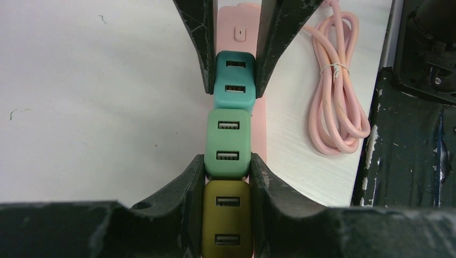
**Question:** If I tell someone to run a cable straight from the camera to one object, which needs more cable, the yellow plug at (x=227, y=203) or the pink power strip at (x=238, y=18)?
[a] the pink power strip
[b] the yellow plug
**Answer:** a

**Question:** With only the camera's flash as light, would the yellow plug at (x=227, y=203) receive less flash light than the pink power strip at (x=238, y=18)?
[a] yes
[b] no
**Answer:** b

